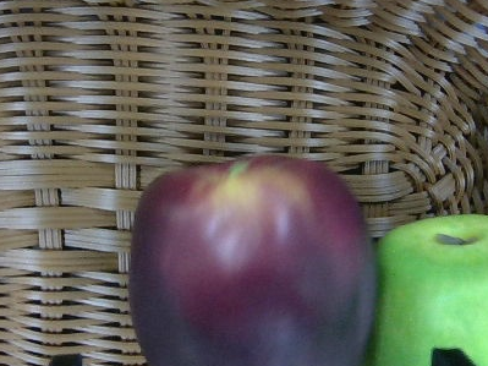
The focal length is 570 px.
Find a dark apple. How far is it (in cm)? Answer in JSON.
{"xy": [253, 263], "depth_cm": 16.4}
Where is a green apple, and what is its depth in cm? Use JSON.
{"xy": [480, 284], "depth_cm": 17.4}
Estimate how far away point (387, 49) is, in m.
0.23
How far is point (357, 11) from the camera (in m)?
0.22
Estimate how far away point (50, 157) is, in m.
0.22
